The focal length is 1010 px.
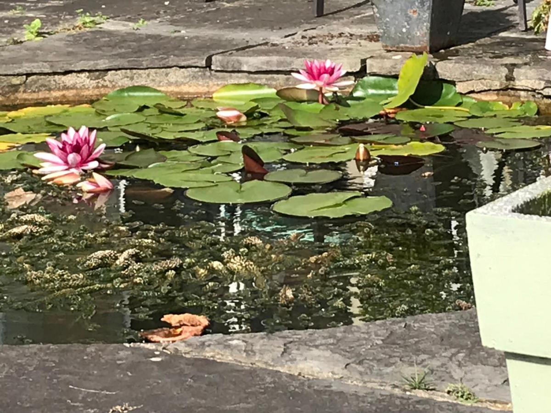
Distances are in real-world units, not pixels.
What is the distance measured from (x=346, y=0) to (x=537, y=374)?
5.27 meters

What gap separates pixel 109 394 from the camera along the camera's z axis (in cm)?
162

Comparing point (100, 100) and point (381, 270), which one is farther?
point (100, 100)

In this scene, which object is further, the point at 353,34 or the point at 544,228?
the point at 353,34

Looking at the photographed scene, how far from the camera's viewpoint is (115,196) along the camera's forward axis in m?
3.05

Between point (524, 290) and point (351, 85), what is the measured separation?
10.6 feet

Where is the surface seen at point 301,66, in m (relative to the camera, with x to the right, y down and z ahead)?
(0.11, -0.60, 4.30)

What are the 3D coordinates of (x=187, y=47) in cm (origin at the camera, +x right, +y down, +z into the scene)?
(-42, -75, 476)

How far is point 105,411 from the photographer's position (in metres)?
1.57

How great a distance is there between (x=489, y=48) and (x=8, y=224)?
2.44m

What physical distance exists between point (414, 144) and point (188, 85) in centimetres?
142

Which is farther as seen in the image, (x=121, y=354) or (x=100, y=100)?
(x=100, y=100)

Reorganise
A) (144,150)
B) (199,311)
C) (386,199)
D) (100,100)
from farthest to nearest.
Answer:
(100,100) > (144,150) > (386,199) > (199,311)

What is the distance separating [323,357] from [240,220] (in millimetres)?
1121

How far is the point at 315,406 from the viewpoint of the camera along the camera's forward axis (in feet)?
5.09

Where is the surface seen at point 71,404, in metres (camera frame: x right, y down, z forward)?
(-0.32, 0.31, 1.58)

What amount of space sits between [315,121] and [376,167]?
1.82 feet

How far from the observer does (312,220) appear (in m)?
2.76

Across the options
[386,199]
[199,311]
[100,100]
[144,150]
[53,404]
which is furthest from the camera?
[100,100]

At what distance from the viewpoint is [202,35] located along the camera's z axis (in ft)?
16.8

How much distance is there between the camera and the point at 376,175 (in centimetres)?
317

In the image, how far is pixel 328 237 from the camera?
8.61ft

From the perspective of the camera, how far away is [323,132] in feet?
12.2
